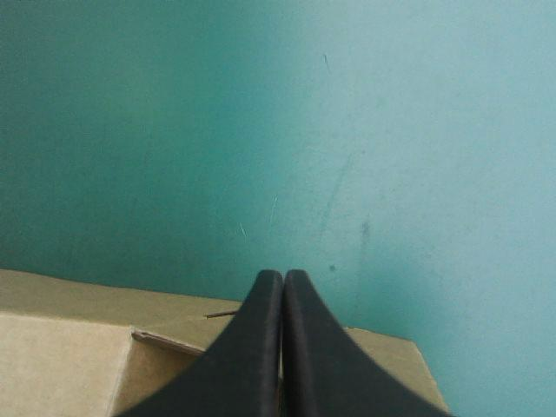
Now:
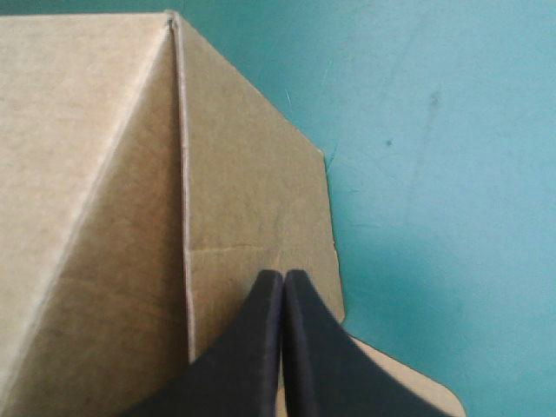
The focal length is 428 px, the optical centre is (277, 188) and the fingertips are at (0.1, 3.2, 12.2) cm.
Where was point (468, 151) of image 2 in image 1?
[398, 272]
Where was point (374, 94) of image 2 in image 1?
[316, 225]
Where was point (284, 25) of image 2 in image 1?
[233, 170]
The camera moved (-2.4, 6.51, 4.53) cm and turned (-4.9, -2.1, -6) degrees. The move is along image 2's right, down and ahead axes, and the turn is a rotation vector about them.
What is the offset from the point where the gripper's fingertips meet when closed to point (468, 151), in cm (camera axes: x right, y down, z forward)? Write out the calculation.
Same point in image 1: (398, 272)
Lens distortion: small
Corrected for the turn = (398, 272) rotated by (4.9, 2.1, 6) degrees = (406, 248)
Shift in y = 248 - 151 = 97 px
Pixels from centre = 248 - 188 = 60 px
Depth = (focal length × move down - pixels from centre × move ahead) / shift = (428 × 6.51 - 60 × 4.53) / 97 = (2786.28 - 271.8) / 97 = 2514.48 / 97 = 25.9 cm
Right of the camera = (x - centre x) × depth / focal length = (468 - 277) × 25.9 / 428 = 11.6 cm
Down from the camera = (y - centre y) × depth / focal length = (151 - 188) × 25.9 / 428 = -2.2 cm
From the fingertips = (right, down, depth) - fingertips = (11.6, -2.2, 25.9) - (0.1, 3.2, 12.2) = (11.5, -5.4, 13.7) cm
Would the fingertips close on that exact spot? no
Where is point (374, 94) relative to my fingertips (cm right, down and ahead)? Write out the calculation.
Same point in image 1: (316, 225)
Lens distortion: small
Corrected for the turn = (316, 225) rotated by (4.9, 2.1, 6) degrees = (329, 193)
Shift in y = 193 - 94 = 99 px
Pixels from centre = 193 - 188 = 5 px
Depth = (focal length × move down - pixels from centre × move ahead) / shift = (428 × 6.51 - 5 × 4.53) / 99 = (2786.28 - 22.65) / 99 = 2763.63 / 99 = 27.9 cm
Right of the camera = (x - centre x) × depth / focal length = (374 - 277) × 27.9 / 428 = 6.3 cm
Down from the camera = (y - centre y) × depth / focal length = (94 - 188) × 27.9 / 428 = -6.1 cm
From the fingertips = (right, down, depth) - fingertips = (6.3, -6.1, 27.9) - (0.1, 3.2, 12.2) = (6.2, -9.3, 15.7) cm
Would the fingertips close on that exact spot? no
